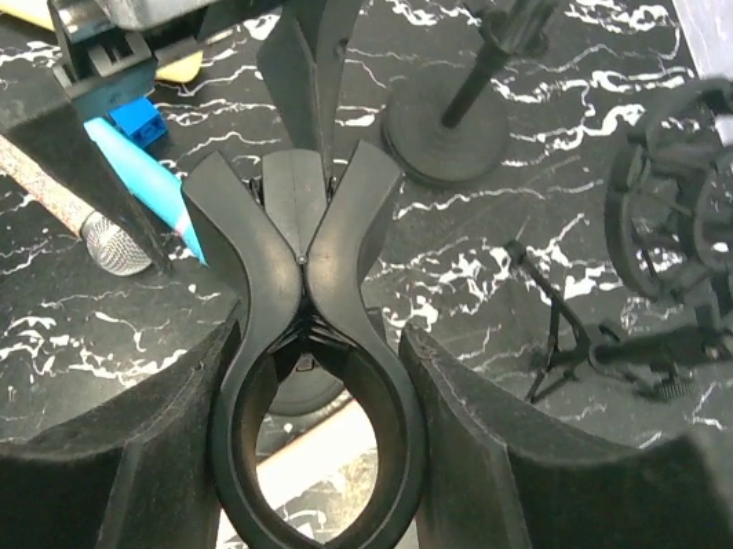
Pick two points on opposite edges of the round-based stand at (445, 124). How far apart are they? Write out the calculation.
Actual span ~ 10.9 cm
Edges: (413, 75), (479, 175)
Span in pixels = sqrt((479 - 413)**2 + (175 - 75)**2) = 120 px
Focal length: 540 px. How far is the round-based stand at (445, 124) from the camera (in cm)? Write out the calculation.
Distance = focal length * actual span / span in pixels = 540 * 10.9 / 120 = 49.0 cm
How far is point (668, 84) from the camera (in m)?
0.520
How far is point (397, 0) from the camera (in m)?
0.521
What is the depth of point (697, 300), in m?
0.243
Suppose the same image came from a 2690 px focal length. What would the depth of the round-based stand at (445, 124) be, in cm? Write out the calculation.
Distance = focal length * actual span / span in pixels = 2690 * 10.9 / 120 = 244.3 cm
